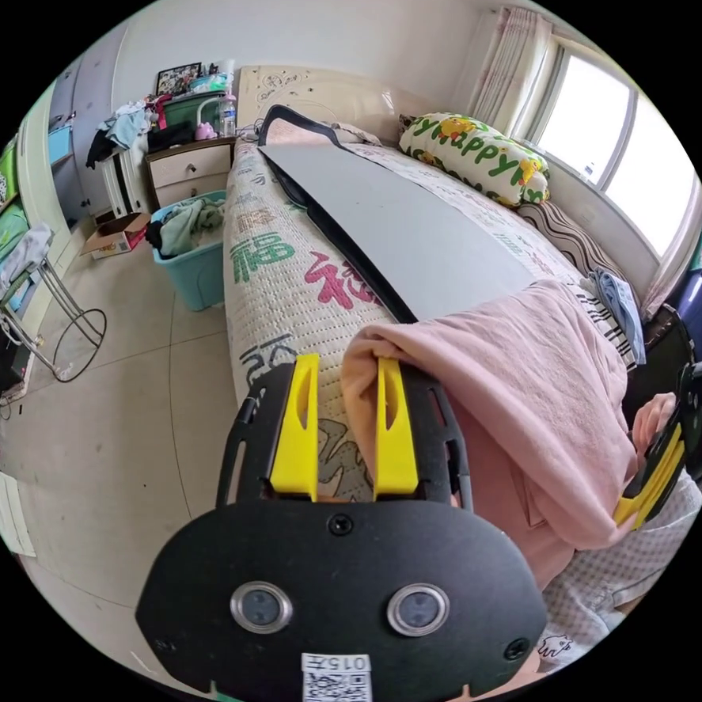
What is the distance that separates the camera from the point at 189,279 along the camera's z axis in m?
0.60

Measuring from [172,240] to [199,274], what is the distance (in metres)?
0.16

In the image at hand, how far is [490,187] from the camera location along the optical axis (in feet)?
3.31

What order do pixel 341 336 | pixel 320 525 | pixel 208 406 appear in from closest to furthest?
pixel 320 525 < pixel 341 336 < pixel 208 406

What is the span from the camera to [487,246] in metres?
0.41

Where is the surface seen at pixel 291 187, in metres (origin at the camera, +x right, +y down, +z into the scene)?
(-0.138, -0.384, 0.425)

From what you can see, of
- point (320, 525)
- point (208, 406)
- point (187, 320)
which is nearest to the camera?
point (320, 525)

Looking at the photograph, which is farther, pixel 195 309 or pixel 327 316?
pixel 195 309

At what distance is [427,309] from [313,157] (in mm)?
833

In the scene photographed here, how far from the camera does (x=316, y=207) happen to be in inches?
14.24

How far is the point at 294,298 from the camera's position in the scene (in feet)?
0.78

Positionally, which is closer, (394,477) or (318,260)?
(394,477)

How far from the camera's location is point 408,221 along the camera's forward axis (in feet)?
1.24

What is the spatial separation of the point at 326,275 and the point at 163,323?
0.81 m

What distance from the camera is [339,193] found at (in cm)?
41.6

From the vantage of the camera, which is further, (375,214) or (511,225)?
(511,225)

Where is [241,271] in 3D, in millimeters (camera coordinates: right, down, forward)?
(-148, -109, 269)

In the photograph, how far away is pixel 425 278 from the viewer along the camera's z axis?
277mm

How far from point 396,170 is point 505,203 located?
0.84 metres

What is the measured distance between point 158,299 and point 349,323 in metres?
1.00

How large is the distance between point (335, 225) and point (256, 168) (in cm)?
52.8

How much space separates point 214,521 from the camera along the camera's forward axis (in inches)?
1.66

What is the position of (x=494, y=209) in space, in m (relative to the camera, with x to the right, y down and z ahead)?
(0.688, -0.672, 0.799)
